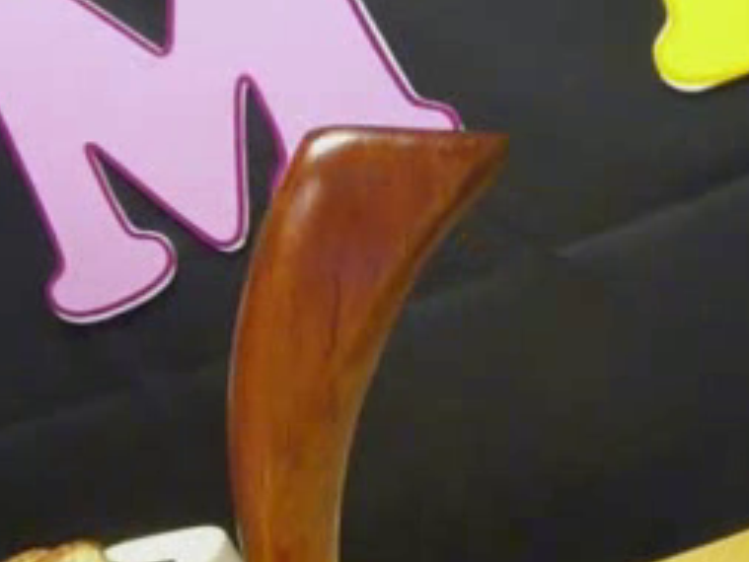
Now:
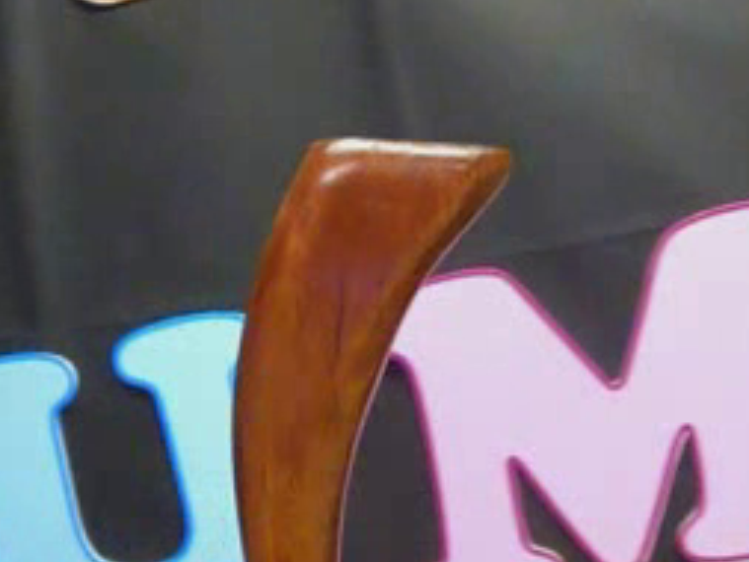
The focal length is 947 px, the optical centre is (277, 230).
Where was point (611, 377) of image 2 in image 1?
[158, 44]
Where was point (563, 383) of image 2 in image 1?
[116, 60]
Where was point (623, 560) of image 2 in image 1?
[224, 229]
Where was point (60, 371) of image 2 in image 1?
out of view
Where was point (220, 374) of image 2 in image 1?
out of view
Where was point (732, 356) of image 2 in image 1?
out of view
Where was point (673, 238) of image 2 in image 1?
out of view
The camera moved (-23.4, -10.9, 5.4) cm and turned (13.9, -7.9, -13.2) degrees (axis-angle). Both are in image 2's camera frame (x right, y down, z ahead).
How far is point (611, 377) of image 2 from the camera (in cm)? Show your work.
Same point in image 1: (158, 44)
Lens distortion: too large to triangulate
Estimated depth ≈ 67.2 cm
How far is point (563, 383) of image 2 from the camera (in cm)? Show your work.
Same point in image 1: (116, 60)
Lens distortion: too large to triangulate
Estimated depth ≈ 68.0 cm
